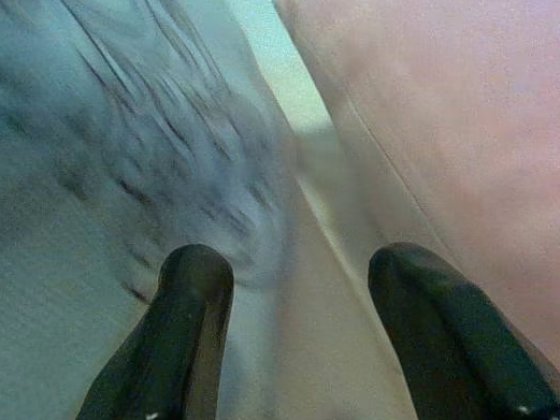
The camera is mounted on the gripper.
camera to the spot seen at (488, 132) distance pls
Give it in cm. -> about 19.1 centimetres
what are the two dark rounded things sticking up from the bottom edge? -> They look like the two fingers of the gripper.
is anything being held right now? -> No, nothing appears to be held, and there's an open gap in the middle.
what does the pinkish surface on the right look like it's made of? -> It looks like some kind of soft fabric.
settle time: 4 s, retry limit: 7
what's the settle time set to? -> The settle time is set to 4 s.
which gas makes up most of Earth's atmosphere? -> Nitrogen
